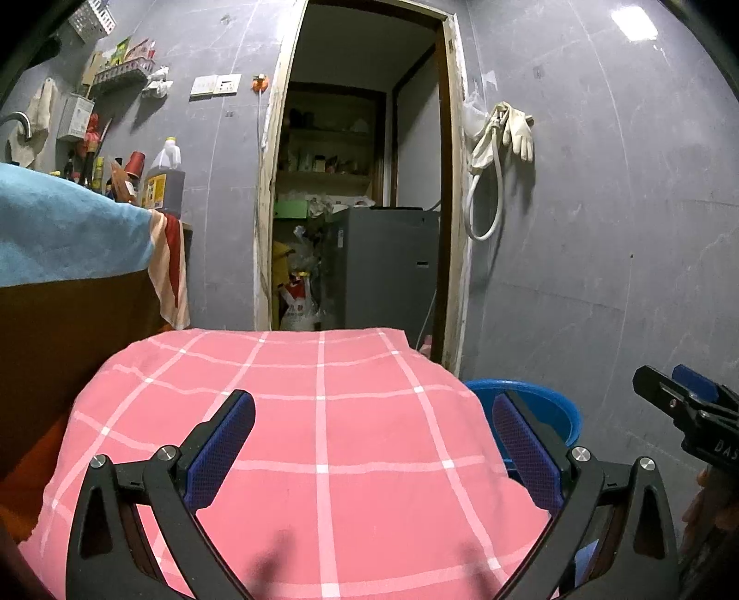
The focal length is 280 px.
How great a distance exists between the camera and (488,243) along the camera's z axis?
3.386 feet

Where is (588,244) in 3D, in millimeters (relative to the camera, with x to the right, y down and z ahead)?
(611, -187, 611)

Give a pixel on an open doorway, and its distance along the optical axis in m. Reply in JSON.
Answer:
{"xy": [360, 184], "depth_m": 2.109}

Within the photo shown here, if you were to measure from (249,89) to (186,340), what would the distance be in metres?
0.84

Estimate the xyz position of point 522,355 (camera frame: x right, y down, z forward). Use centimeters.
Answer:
(53.2, 15.6, 88.9)

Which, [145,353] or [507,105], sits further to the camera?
[507,105]

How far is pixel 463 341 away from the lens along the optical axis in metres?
1.10

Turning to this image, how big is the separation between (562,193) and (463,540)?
2.992 ft

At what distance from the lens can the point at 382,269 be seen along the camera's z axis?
1.33 m

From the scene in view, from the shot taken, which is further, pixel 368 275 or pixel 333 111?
pixel 333 111

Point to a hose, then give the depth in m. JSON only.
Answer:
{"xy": [499, 184], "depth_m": 0.861}

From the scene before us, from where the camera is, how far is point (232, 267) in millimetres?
785

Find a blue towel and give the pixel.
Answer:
[64, 230]

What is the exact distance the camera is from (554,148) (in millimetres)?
656

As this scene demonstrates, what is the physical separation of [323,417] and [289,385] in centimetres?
8.4

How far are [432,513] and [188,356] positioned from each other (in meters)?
0.37

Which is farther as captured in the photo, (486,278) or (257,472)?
(486,278)

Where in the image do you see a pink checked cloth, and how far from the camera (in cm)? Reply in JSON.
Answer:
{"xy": [323, 438], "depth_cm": 22.3}

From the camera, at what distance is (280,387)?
30.6cm

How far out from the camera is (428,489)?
181 mm

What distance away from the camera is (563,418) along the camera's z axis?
1.223 feet
